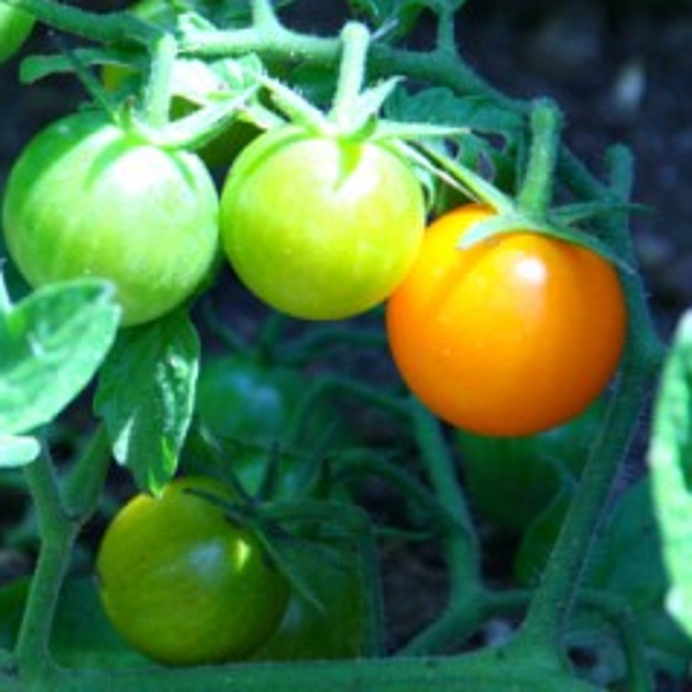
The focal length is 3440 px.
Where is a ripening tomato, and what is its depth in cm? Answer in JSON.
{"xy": [507, 327], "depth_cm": 41.5}
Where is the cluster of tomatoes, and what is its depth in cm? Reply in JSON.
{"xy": [306, 268], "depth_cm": 40.8}
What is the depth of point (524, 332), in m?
0.415
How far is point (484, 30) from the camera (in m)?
0.676
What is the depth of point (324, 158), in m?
0.406
